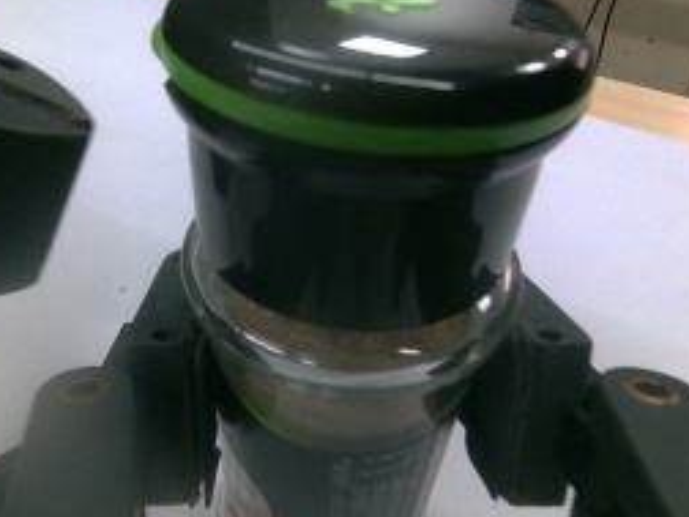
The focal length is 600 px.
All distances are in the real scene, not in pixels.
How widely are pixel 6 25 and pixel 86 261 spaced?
238mm

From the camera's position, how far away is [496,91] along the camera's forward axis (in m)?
0.040

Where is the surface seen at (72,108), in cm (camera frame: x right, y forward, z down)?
(-3.1, 6.4, -1.7)

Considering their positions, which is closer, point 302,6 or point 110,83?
point 302,6

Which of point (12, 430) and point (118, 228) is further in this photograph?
point (118, 228)

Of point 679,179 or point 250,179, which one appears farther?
point 679,179

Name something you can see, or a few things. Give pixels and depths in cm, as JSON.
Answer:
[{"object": "spice jar", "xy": [370, 201], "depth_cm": 4.4}]

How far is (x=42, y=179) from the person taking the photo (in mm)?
59

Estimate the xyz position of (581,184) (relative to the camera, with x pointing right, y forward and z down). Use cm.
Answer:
(8.8, 23.4, -2.8)

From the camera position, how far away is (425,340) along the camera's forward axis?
0.182 feet

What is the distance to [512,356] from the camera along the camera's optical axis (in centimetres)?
6.9

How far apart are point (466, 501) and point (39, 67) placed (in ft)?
0.941

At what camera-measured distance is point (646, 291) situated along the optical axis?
0.190m

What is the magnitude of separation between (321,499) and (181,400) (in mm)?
21

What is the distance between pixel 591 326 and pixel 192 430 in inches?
5.55

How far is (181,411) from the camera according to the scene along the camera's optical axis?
0.213 ft

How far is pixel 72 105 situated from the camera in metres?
0.064

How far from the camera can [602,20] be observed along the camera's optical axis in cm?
124.5
